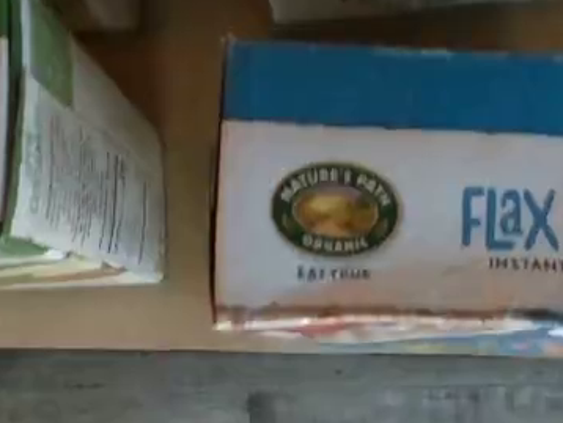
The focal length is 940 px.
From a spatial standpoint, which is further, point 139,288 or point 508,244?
point 139,288

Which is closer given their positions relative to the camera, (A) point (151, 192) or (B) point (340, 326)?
(B) point (340, 326)

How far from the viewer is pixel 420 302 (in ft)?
0.687

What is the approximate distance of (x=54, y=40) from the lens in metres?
0.249

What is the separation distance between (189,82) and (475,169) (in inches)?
8.89

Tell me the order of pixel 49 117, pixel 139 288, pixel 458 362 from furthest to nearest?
1. pixel 458 362
2. pixel 139 288
3. pixel 49 117

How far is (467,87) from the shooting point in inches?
8.45

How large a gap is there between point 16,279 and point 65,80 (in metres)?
0.086

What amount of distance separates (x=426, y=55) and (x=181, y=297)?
0.734ft

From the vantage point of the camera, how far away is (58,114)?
247mm

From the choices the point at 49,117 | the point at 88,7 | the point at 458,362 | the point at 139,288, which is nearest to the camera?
the point at 49,117

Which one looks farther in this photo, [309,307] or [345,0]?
[345,0]

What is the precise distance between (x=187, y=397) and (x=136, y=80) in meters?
0.166

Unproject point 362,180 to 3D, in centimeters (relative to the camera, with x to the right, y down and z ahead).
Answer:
(1.8, -0.7, 21.5)

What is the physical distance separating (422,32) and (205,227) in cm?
12.8

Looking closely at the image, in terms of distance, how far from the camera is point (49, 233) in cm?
24.2

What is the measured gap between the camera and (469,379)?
478mm

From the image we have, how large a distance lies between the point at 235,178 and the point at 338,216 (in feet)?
0.082

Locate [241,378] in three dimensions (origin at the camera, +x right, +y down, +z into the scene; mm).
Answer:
(-20, 85, 485)

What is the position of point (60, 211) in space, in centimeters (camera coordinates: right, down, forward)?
(-5.7, 0.0, 25.0)

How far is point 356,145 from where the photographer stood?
0.706 ft

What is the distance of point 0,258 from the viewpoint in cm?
24.3

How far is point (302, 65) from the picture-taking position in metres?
0.215
